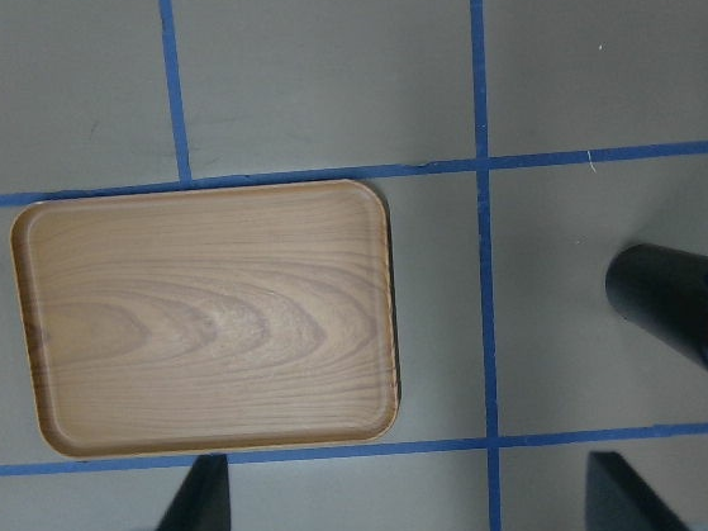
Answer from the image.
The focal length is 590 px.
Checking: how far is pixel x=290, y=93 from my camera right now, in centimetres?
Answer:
Roughly 47.0 centimetres.
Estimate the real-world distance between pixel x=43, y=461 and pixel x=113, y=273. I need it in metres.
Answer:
About 0.187 metres apart.
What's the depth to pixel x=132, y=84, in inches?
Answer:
Depth: 18.6 inches.
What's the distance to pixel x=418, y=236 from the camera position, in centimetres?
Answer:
48.6 centimetres from the camera.
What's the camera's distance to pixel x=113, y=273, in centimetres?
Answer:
Roughly 49.6 centimetres.
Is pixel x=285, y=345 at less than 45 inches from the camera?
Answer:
yes
